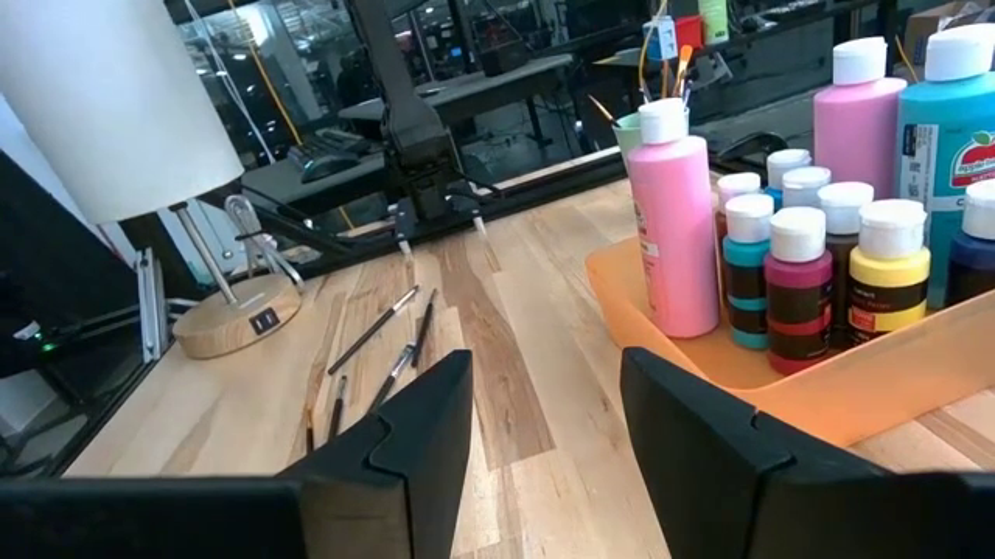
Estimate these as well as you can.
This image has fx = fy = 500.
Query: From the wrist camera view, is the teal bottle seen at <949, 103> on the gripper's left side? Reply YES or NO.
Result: NO
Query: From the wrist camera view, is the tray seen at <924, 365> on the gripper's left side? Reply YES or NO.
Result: NO
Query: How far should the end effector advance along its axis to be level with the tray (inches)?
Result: Still 4.4 inches.
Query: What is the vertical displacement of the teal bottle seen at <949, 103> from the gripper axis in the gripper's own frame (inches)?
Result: 2.0 inches up.
